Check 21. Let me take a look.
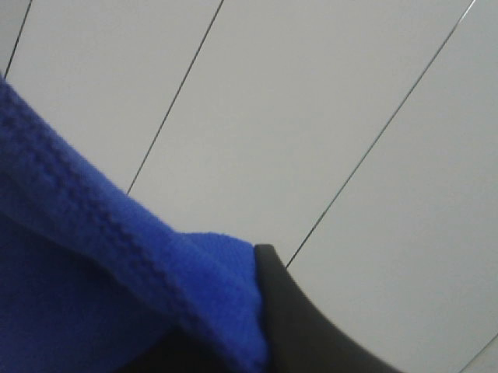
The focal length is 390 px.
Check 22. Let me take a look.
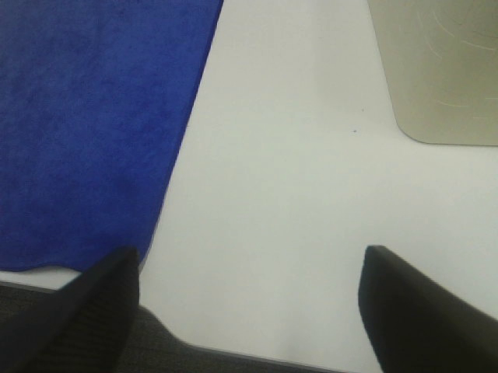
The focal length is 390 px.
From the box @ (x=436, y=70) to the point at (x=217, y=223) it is 9.3 inches.
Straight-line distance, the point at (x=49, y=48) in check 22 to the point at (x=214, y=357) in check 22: 16.8 inches.
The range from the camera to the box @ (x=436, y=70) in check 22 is 13.3 inches.
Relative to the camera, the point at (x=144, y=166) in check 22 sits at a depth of 15.7 inches.
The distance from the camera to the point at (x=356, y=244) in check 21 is 27.5 inches.
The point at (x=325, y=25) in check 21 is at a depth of 24.3 inches.
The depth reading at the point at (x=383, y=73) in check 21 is 24.1 inches.
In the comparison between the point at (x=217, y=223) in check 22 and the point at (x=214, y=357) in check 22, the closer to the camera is the point at (x=214, y=357) in check 22.
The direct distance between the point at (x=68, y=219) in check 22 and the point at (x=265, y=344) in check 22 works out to 8.3 inches.
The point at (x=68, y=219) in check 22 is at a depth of 14.3 inches.
